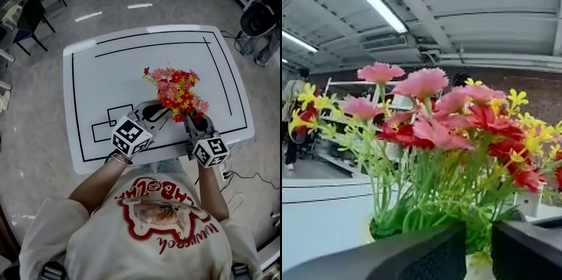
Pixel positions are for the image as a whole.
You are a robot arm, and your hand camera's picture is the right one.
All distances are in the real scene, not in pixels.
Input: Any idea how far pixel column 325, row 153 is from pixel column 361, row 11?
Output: roughly 10.8 feet
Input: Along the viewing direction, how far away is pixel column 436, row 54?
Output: roughly 10.9 feet
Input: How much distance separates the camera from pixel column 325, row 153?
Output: roughly 14.9 feet
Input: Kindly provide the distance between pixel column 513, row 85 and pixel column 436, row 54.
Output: roughly 5.2 feet
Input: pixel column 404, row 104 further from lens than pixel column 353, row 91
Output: no
